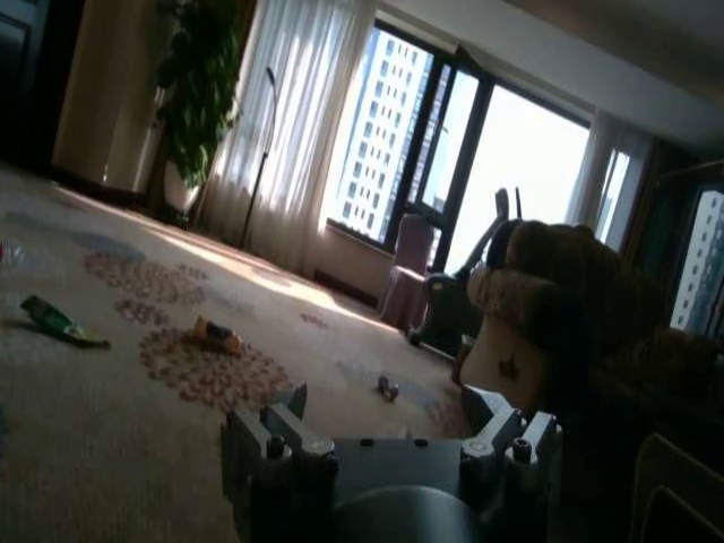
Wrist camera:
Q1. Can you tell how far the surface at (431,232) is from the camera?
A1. The depth is 400.8 cm.

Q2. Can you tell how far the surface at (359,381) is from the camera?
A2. The depth is 180.1 cm.

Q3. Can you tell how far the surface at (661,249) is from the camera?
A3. The depth is 359.8 cm.

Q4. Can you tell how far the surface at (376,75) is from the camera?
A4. The depth is 407.2 cm.

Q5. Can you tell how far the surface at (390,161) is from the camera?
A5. The depth is 414.9 cm.

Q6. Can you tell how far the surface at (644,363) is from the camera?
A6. The depth is 182.5 cm.

